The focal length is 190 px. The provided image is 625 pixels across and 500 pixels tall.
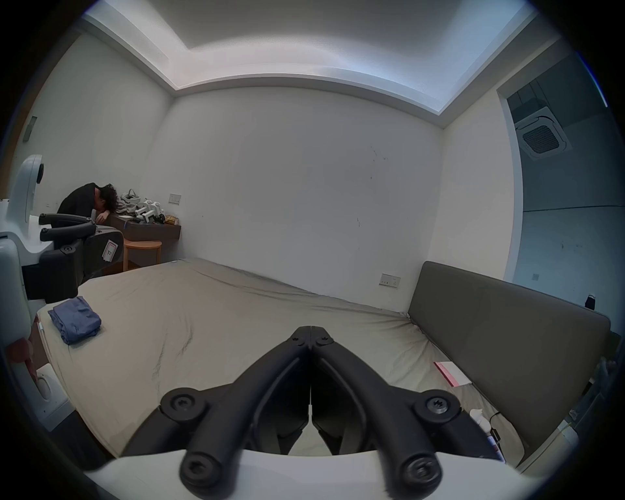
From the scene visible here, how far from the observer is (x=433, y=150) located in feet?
4.418

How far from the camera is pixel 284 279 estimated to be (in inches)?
59.59

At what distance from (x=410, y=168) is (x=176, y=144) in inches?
96.73

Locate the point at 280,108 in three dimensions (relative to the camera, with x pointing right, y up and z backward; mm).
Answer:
(-311, 1353, -1404)

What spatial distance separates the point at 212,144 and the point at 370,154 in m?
1.503

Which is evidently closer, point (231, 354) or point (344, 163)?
point (231, 354)

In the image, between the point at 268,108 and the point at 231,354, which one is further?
the point at 268,108

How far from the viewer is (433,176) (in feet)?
4.489

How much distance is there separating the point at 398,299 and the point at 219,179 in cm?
193.3

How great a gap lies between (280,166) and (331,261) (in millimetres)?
907

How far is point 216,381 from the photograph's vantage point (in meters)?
0.413

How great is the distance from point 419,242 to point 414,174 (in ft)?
1.980

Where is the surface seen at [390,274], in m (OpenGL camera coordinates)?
(0.654, -0.204, -1.459)

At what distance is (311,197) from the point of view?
145.4 cm

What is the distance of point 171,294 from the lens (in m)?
0.772

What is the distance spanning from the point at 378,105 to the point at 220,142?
5.148 feet

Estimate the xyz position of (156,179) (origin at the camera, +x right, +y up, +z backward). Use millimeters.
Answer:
(-1819, 822, -1529)

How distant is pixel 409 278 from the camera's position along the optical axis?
4.750ft

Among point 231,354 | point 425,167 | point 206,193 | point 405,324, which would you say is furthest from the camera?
point 206,193

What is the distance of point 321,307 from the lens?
1232 mm

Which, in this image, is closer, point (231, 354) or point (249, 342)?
point (231, 354)

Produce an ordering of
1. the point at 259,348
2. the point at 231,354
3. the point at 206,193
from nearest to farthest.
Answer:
1. the point at 231,354
2. the point at 259,348
3. the point at 206,193

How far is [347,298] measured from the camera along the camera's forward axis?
1.494 metres
